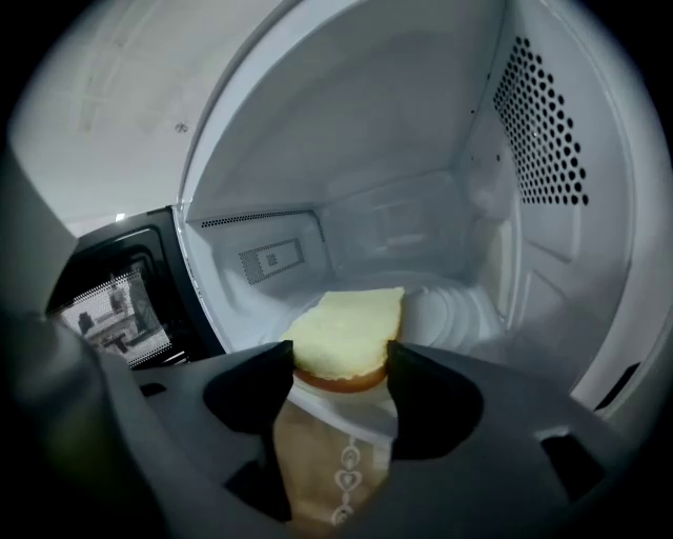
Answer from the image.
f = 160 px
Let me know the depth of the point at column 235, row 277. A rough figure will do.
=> ~214 millimeters.
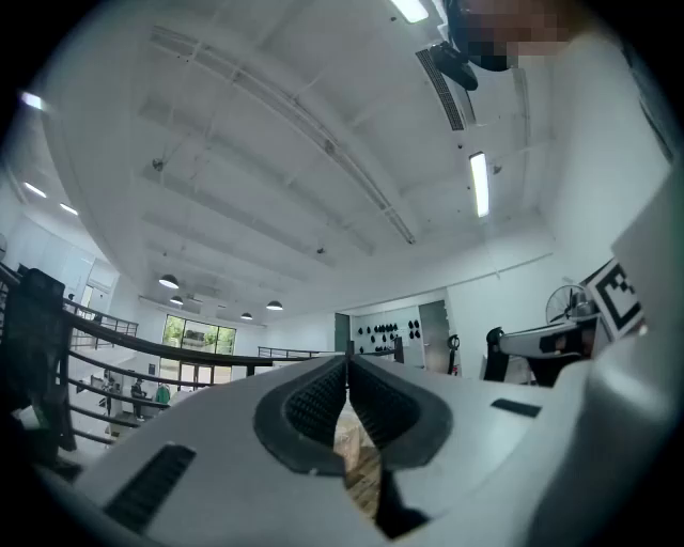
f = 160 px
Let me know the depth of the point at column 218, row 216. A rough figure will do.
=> ~3030 millimeters.
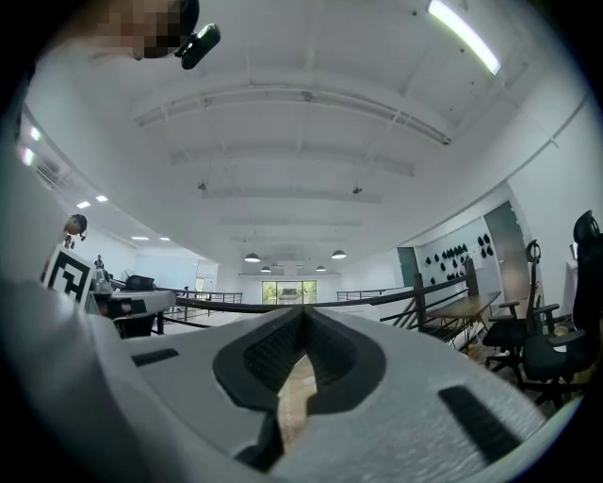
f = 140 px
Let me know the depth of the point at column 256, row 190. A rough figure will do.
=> ~3656 millimeters.
